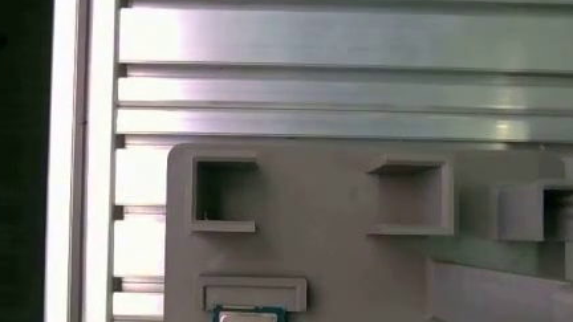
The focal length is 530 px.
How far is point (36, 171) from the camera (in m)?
1.157
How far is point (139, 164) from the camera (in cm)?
29.2
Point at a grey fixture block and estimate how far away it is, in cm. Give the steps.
Pixel: (219, 290)
Edges: (199, 292), (305, 294)
Apparent size = √((305 - 199)² + (294 - 292)²) = 106 px
Actual size ≈ 5.5 cm
Depth = focal length × actual size / apparent size = 530 × 5.5 / 106 = 27.5 cm
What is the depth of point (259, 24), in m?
0.295
